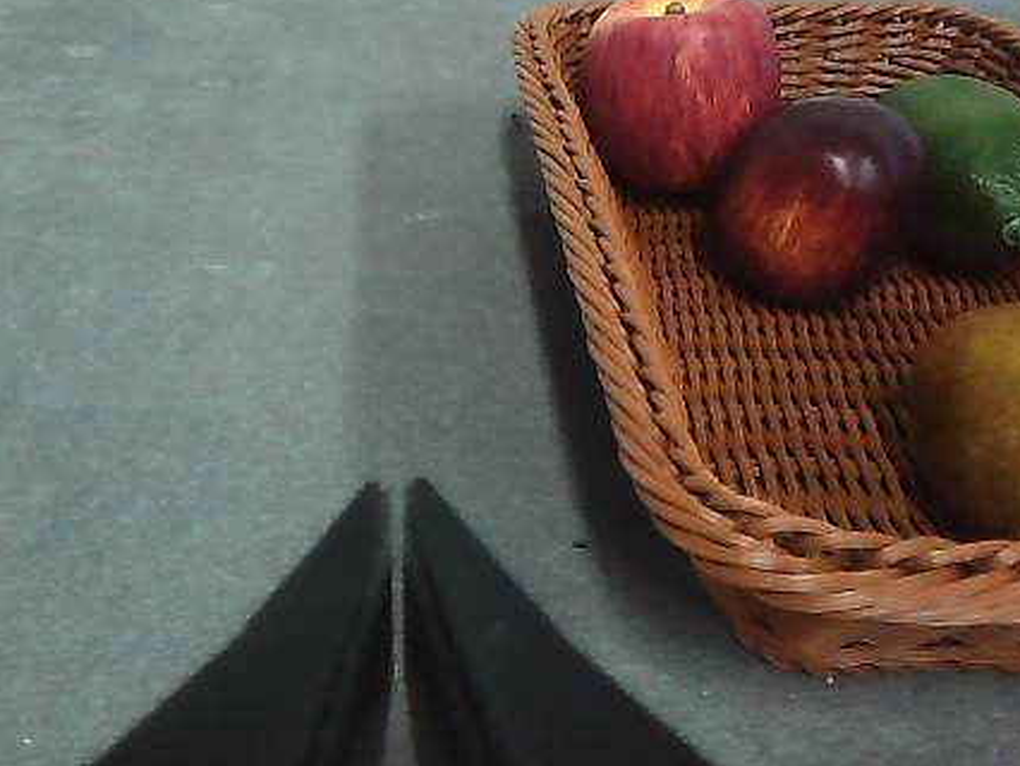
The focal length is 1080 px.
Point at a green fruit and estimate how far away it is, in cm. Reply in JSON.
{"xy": [978, 168], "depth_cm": 33.4}
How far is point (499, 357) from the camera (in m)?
0.331
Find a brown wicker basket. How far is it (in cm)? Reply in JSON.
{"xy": [645, 398], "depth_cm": 22.4}
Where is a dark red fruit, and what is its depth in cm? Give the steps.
Location: (817, 195)
Edges: (754, 288), (889, 108)
Apparent size = √((889 − 754)² + (288 − 108)²) = 225 px
True size ≈ 6.6 cm
Distance = focal length × true size / apparent size = 1080 × 6.6 / 225 = 31.7 cm
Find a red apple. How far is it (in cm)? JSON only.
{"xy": [681, 84], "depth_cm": 35.8}
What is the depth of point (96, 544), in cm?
26.5
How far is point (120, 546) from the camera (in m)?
0.264
